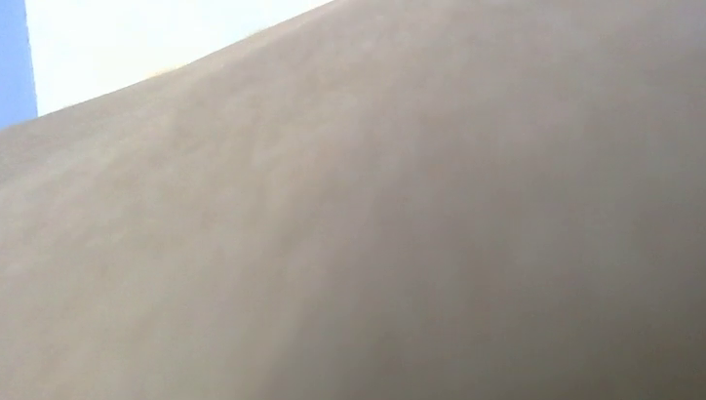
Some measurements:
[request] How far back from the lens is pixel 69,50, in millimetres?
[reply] approx. 410 mm
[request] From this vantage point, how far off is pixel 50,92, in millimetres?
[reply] approx. 417 mm
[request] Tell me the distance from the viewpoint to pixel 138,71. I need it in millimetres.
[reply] approx. 388 mm
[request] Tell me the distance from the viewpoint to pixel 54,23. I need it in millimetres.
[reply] approx. 414 mm
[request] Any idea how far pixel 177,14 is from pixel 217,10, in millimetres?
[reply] approx. 39 mm
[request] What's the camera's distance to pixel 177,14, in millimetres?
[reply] approx. 375 mm
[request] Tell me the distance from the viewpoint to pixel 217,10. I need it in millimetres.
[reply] approx. 364 mm
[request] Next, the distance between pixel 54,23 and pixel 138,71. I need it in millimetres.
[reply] approx. 107 mm
